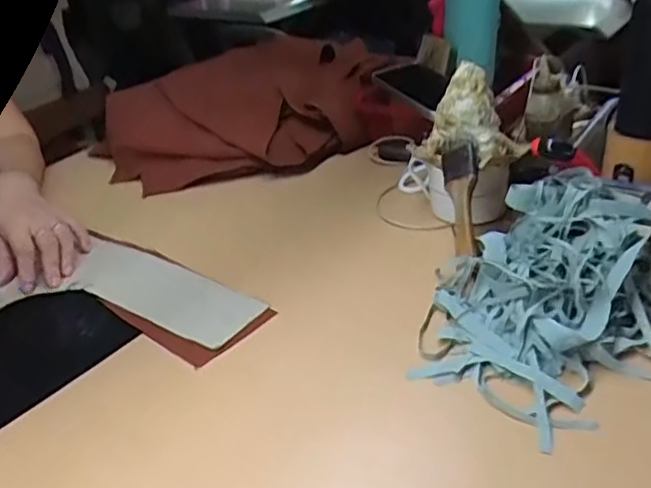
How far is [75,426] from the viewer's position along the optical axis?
47.4 centimetres

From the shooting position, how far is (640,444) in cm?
40.7

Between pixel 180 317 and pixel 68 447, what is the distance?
143mm

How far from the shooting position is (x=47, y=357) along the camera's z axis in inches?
21.00

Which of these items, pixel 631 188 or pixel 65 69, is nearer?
pixel 631 188

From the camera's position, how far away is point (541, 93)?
2.184 ft

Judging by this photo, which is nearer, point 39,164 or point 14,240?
point 14,240

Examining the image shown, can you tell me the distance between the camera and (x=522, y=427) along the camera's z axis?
0.428m

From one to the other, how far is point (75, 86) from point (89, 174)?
1395 millimetres

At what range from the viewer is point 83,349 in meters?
0.537

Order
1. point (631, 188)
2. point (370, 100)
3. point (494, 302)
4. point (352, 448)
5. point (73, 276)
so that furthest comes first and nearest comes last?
point (370, 100), point (73, 276), point (631, 188), point (494, 302), point (352, 448)

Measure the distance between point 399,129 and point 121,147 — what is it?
1.277 ft

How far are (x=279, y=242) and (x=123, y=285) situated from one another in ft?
0.653

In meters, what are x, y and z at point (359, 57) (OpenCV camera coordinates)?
(0.053, -0.289, 0.938)

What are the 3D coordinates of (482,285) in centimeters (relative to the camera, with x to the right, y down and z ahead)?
(13.3, 3.5, 51.6)

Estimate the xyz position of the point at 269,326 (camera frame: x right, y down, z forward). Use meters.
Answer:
(-0.050, 0.073, 0.540)

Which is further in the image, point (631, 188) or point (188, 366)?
point (631, 188)

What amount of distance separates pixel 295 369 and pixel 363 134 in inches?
16.94

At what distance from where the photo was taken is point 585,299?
1.615ft

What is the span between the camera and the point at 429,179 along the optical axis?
667mm

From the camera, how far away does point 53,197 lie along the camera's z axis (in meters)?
0.832

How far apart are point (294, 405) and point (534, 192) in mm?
284

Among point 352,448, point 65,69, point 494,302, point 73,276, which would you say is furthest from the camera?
point 65,69
